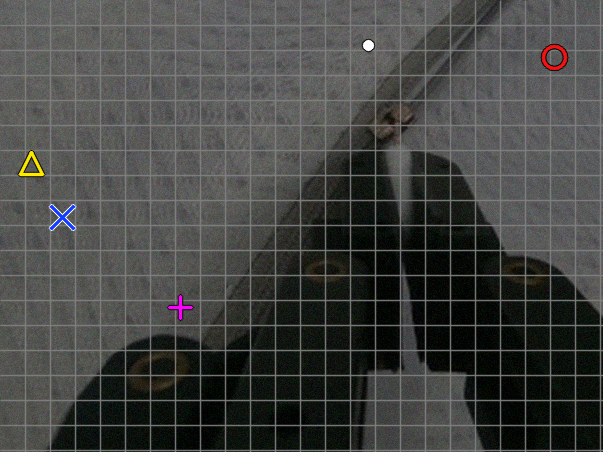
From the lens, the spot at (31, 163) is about 13.4cm away.
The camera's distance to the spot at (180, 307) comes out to 12.0cm.
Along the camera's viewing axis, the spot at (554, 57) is 18.1cm out.
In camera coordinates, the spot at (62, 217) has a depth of 13.2cm.
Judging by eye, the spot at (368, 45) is 15.2cm from the camera.
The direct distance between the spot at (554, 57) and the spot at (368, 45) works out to 8.1cm.
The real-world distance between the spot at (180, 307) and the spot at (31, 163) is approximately 5.4cm.
